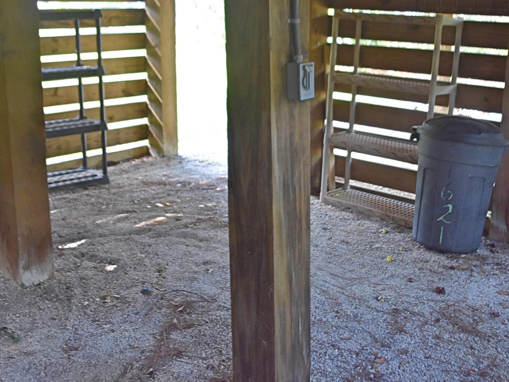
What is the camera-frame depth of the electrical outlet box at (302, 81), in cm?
190.2
